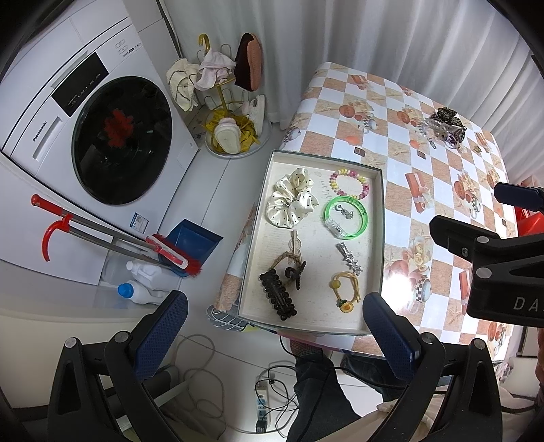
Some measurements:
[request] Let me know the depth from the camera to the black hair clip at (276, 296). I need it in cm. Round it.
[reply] 31 centimeters
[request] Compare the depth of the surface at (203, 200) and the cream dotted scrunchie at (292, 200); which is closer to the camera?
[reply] the cream dotted scrunchie at (292, 200)
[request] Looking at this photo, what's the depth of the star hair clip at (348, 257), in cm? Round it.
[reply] 33 centimeters
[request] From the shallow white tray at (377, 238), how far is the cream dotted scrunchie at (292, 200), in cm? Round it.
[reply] 16 centimeters
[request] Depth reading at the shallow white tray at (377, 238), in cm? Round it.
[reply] 33 centimeters
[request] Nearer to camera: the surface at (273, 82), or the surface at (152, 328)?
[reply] the surface at (152, 328)
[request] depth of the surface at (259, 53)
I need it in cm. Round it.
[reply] 62 centimeters
